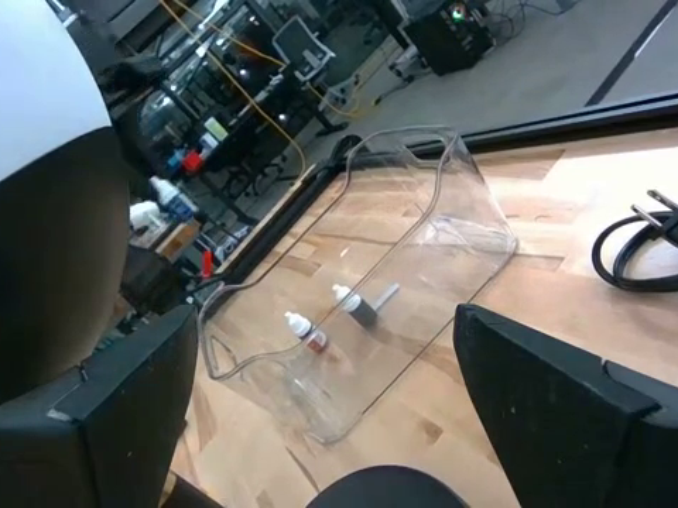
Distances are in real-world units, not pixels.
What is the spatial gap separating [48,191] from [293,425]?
34.1 centimetres

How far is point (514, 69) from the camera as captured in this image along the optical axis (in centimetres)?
278.2

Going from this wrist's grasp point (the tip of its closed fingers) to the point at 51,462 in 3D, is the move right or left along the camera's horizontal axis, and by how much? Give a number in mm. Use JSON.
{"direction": "left", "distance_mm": 31}

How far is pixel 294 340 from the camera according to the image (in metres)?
0.51

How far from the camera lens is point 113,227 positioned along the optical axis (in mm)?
131

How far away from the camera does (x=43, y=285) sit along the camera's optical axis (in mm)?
110

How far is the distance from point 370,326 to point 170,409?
354 mm

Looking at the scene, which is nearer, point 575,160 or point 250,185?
point 575,160

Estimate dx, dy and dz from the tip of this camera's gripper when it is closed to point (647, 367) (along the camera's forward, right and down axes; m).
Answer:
(0.136, 0.155, 0.039)

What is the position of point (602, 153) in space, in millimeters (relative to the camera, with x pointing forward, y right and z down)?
(383, 207, -80)

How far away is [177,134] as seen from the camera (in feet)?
13.23

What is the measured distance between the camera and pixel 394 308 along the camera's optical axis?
16.76 inches

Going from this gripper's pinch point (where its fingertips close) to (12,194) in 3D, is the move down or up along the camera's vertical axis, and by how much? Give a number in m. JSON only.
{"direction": "up", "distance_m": 0.032}

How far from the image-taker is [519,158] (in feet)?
1.51

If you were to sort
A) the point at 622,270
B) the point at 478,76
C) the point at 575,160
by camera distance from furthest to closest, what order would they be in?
1. the point at 478,76
2. the point at 575,160
3. the point at 622,270

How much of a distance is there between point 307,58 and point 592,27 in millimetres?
2730

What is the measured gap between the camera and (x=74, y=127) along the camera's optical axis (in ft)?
0.37

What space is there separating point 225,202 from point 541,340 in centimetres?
448.4

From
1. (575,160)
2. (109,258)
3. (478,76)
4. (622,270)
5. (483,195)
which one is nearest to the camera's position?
(109,258)

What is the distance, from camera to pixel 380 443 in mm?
324

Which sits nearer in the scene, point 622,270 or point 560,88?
point 622,270

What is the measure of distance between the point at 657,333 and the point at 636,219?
0.07 metres

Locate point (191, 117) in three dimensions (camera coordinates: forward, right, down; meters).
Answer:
(4.048, -1.340, -1.234)

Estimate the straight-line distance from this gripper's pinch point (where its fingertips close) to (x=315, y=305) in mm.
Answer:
426

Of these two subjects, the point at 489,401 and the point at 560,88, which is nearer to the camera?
the point at 489,401

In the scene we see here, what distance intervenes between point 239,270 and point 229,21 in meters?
4.10

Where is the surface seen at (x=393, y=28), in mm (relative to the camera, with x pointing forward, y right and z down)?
(4665, 535, -2261)
